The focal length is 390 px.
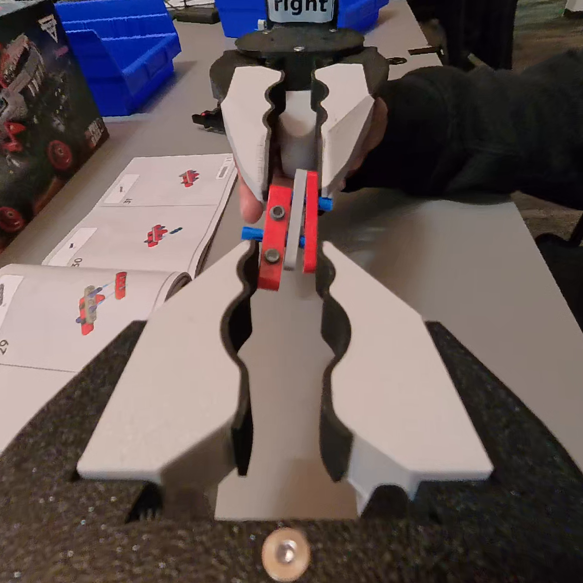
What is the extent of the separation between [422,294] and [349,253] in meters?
0.063

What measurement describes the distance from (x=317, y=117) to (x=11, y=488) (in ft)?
0.531

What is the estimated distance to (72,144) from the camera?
0.410 m

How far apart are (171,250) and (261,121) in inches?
6.58

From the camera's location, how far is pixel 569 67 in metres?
0.301

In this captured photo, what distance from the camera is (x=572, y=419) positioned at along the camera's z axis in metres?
0.190

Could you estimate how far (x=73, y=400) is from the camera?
7.5cm

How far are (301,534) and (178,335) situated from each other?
0.052 metres

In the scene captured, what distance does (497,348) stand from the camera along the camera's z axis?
0.725ft

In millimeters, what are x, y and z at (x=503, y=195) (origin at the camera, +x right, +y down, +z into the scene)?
(176, -80, 323)

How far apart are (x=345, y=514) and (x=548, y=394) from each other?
0.120 m

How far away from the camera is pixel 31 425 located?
0.070 meters

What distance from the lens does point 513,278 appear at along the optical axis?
258mm

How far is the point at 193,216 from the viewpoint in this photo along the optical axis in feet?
1.107

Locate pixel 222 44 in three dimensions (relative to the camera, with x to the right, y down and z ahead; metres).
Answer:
(-0.134, -0.482, 0.750)

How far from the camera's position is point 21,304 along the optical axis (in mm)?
248

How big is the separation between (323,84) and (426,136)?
0.144 metres

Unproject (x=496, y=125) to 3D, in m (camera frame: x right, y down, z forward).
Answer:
(0.157, -0.128, 0.297)
